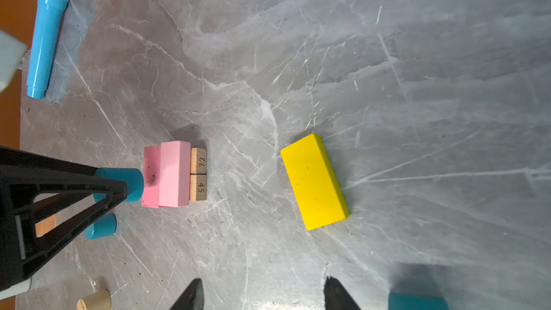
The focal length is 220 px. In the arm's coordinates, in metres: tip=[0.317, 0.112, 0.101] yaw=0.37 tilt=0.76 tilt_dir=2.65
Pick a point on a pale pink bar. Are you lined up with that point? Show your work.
Pale pink bar: pixel (175, 150)
Where the gripper would land if lowered straight down: (324, 241)
Error right in the image ≈ -0.134 m
Error up in the image ≈ 0.071 m
Image right, in the arm's axes = (cos(yaw), sin(yaw)) = (cos(0.37), sin(0.37)) = (0.932, 0.362)
Image up, in the arm's axes = (-sin(yaw), cos(yaw)) = (-0.362, 0.932)
Move = error right · image right + error up · image up = -0.134 · (0.932, 0.362) + 0.071 · (-0.362, 0.932) = (-0.151, 0.018) m
New position = tip + move = (0.317, 0.112) + (-0.151, 0.018) = (0.166, 0.130) m
Length of the move = √((-0.151)² + 0.018²) = 0.152 m
Lined up (within 0.02 m)? 0.152 ≥ 0.02, so no
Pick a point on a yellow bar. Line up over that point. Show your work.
Yellow bar: pixel (313, 178)
Where the gripper would land if lowered straight down: (324, 241)
Error right in the image ≈ -0.002 m
Error up in the image ≈ 0.045 m
Image right, in the arm's axes = (cos(yaw), sin(yaw)) = (cos(0.37), sin(0.37)) = (0.932, 0.362)
Image up, in the arm's axes = (-sin(yaw), cos(yaw)) = (-0.362, 0.932)
Move = error right · image right + error up · image up = -0.002 · (0.932, 0.362) + 0.045 · (-0.362, 0.932) = (-0.018, 0.041) m
New position = tip + move = (0.317, 0.112) + (-0.018, 0.041) = (0.299, 0.153) m
Length of the move = √((-0.018)² + 0.041²) = 0.045 m
Lined up before the move (within 0.02 m)? 0.045 ≥ 0.02, so no
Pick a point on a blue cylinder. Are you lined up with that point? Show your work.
Blue cylinder: pixel (103, 228)
Where the gripper would land if lowered straight down: (324, 241)
Error right in the image ≈ -0.296 m
Error up in the image ≈ -0.016 m (as if seen from straight overhead; perspective puts the point's pixel above the landing spot)
Image right, in the arm's axes = (cos(yaw), sin(yaw)) = (cos(0.37), sin(0.37)) = (0.932, 0.362)
Image up, in the arm's axes = (-sin(yaw), cos(yaw)) = (-0.362, 0.932)
Move = error right · image right + error up · image up = -0.296 · (0.932, 0.362) + (-0.016) · (-0.362, 0.932) = (-0.270, -0.122) m
New position = tip + move = (0.317, 0.112) + (-0.270, -0.122) = (0.047, -0.010) m
Length of the move = √((-0.270)² + (-0.122)²) = 0.296 m
Lined up (within 0.02 m)? 0.296 ≥ 0.02, so no
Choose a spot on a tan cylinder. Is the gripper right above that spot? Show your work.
Tan cylinder: pixel (95, 305)
Where the gripper would land if lowered straight down: (324, 241)
Error right in the image ≈ -0.306 m
Error up in the image ≈ -0.112 m
Image right, in the arm's axes = (cos(yaw), sin(yaw)) = (cos(0.37), sin(0.37)) = (0.932, 0.362)
Image up, in the arm's axes = (-sin(yaw), cos(yaw)) = (-0.362, 0.932)
Move = error right · image right + error up · image up = -0.306 · (0.932, 0.362) + (-0.112) · (-0.362, 0.932) = (-0.245, -0.215) m
New position = tip + move = (0.317, 0.112) + (-0.245, -0.215) = (0.072, -0.103) m
Length of the move = √((-0.245)² + (-0.215)²) = 0.326 m
Lined up (within 0.02 m)? 0.326 ≥ 0.02, so no
